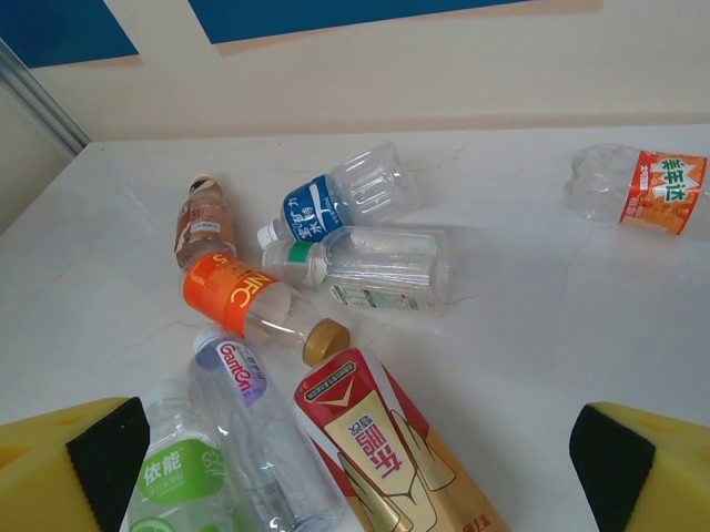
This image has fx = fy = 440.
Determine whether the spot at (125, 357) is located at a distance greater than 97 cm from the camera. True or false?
False.

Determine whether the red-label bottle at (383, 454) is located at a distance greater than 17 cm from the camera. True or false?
True.

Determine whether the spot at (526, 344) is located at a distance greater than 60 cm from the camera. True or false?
False.

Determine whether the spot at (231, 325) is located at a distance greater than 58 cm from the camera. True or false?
False.

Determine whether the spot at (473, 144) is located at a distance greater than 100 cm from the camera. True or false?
False.

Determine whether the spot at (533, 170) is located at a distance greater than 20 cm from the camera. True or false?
True.

